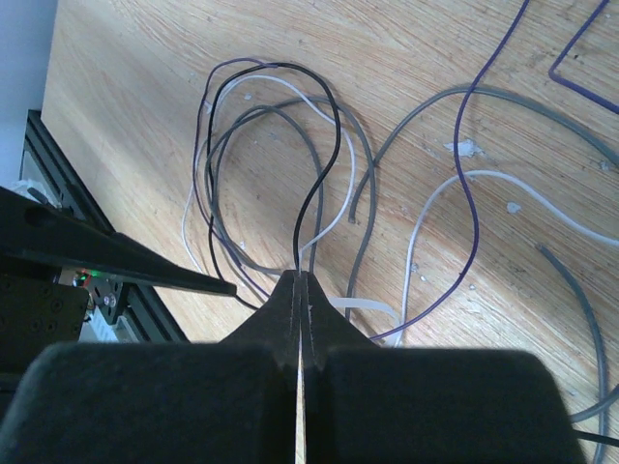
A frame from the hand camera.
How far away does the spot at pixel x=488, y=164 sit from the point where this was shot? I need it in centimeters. Roughly 17.0 cm
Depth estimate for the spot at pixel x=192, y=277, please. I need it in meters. Roughly 0.165 m
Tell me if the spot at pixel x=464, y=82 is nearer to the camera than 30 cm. Yes
